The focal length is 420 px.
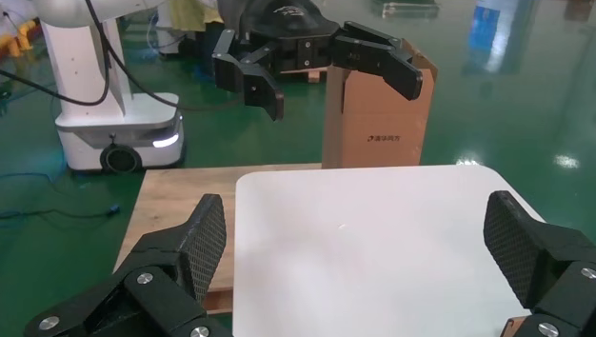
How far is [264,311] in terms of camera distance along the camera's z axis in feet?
1.887

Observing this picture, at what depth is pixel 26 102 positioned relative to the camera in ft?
9.665

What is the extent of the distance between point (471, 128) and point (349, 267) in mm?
2232

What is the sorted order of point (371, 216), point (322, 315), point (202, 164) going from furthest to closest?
point (202, 164), point (371, 216), point (322, 315)

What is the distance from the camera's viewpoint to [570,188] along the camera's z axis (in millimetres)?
1986

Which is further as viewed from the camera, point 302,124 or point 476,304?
point 302,124

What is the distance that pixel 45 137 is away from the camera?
2.473 metres

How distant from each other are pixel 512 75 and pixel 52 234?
336.4cm

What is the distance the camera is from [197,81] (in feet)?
10.928

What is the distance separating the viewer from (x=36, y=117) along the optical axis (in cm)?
271.7

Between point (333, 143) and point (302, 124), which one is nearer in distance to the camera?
point (333, 143)

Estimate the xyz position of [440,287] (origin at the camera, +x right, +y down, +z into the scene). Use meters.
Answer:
(0.212, 0.178, 0.598)

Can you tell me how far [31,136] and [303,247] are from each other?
238.9 cm

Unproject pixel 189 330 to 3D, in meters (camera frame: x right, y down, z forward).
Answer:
(-0.021, 0.032, 0.083)

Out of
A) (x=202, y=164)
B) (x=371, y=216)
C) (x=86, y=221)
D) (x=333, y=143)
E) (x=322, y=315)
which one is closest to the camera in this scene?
(x=322, y=315)

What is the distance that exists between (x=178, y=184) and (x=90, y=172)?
1.866 feet

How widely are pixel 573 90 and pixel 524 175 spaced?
145.2 centimetres

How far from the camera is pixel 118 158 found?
6.780ft

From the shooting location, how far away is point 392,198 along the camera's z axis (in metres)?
0.786

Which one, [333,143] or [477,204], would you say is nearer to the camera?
[477,204]

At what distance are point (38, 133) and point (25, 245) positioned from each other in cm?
106.6

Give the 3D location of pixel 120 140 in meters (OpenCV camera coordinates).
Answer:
(-0.842, -0.132, 2.057)

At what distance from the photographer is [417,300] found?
22.90 inches
